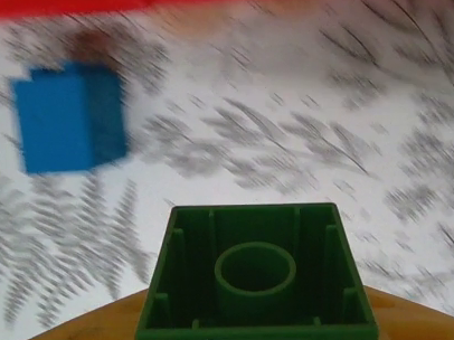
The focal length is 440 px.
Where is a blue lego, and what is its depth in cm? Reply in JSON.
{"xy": [69, 109], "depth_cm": 16.6}
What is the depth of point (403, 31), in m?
0.166
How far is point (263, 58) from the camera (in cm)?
17.9
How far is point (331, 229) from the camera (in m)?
0.083
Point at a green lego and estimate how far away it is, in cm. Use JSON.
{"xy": [258, 303], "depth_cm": 7.6}
